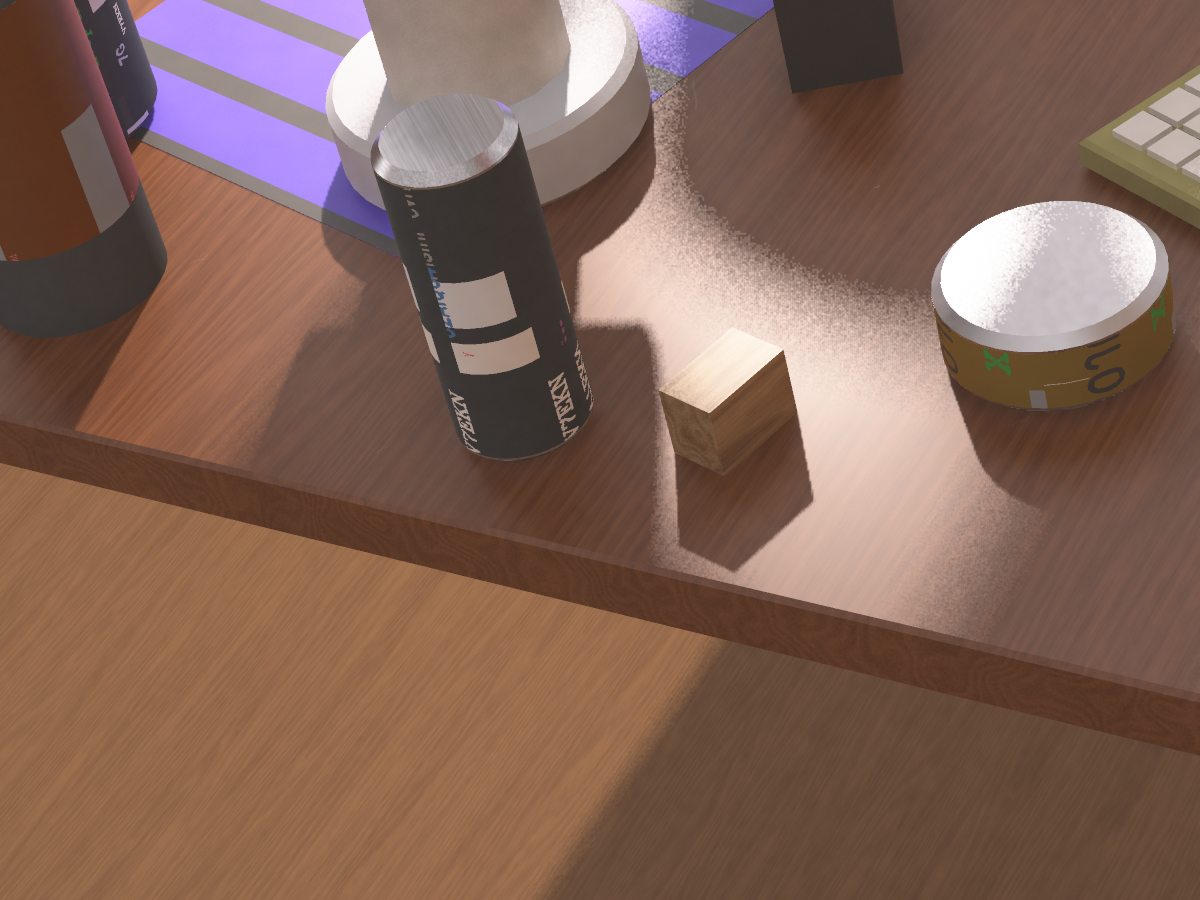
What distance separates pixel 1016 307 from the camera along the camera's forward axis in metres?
1.153

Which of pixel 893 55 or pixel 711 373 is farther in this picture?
pixel 893 55

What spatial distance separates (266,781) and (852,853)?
40.1 centimetres

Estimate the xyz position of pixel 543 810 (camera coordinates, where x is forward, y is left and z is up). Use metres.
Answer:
(2.052, 0.036, -0.227)

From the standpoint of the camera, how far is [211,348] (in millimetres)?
1295

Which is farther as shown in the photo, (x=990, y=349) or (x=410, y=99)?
(x=410, y=99)

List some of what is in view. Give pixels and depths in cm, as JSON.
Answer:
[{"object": "can", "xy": [483, 275], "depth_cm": 114.2}]

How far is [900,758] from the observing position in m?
2.021

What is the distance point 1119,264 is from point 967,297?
55 millimetres

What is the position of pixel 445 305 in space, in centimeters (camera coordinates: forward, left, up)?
(115.3, 5.5, 5.1)

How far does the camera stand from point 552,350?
117.5cm

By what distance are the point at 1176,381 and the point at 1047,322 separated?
54 mm

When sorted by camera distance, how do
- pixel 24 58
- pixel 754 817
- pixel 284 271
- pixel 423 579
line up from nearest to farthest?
pixel 24 58 < pixel 284 271 < pixel 754 817 < pixel 423 579

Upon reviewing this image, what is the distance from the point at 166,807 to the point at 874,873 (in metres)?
0.478

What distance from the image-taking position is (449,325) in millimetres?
1160

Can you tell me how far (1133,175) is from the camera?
1236mm

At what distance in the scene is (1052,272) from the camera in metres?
1.164

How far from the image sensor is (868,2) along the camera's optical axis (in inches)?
51.76
